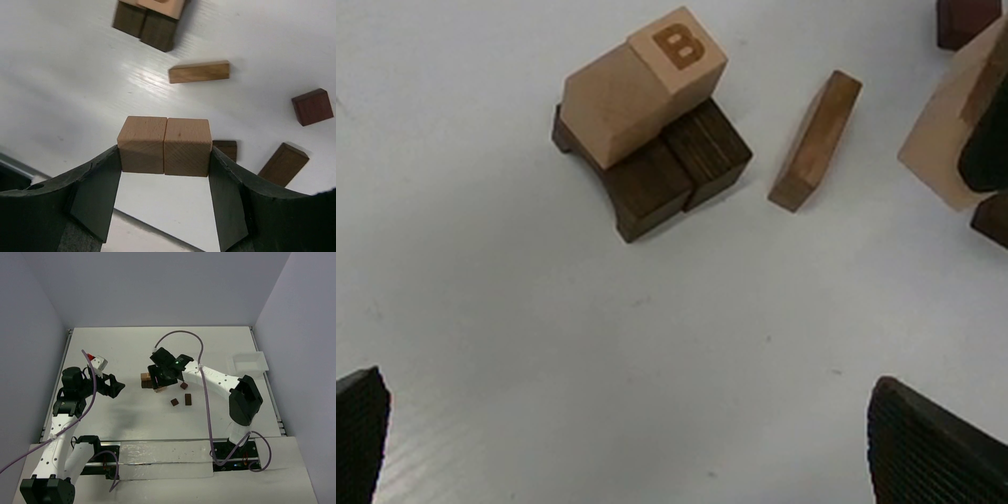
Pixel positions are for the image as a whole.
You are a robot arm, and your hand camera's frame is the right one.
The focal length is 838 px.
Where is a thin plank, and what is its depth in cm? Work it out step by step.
Location: (814, 140)
Endpoints: (786, 207), (847, 75)
Span in pixels = sqrt((847 - 786)^2 + (207 - 75)^2) = 145 px
Physical span: about 6.5 cm
Distance from the camera = focal length * physical span / span in pixels = 838 * 6.5 / 145 = 37.6 cm
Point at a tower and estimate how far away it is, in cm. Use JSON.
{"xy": [655, 129], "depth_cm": 33.6}
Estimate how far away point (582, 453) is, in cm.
33.4
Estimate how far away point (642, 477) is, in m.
0.336
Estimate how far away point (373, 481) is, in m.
0.146
